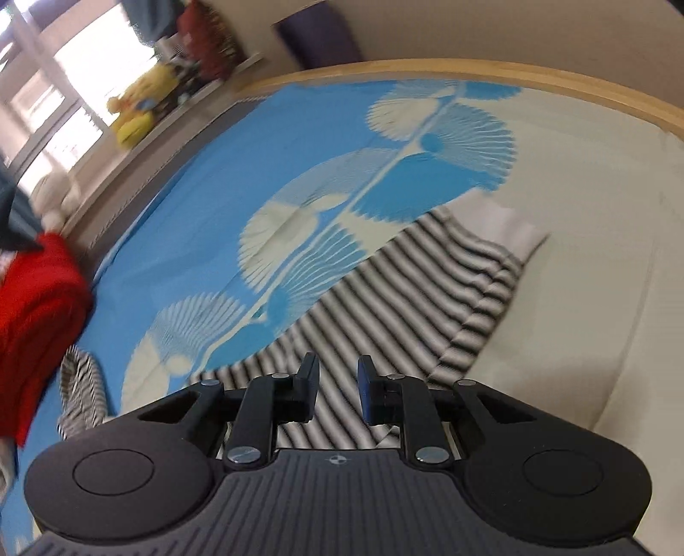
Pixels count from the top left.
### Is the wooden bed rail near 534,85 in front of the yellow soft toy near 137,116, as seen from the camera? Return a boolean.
True

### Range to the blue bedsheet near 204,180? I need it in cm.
~66.8 centimetres

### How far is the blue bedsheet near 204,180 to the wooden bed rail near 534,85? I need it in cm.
~69.2 centimetres

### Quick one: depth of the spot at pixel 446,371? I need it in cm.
~22.7 centimetres

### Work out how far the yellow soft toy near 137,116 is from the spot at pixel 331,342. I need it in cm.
~115.3 centimetres

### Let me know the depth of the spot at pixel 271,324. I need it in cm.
~33.8 centimetres

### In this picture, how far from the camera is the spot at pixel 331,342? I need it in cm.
~28.0 centimetres

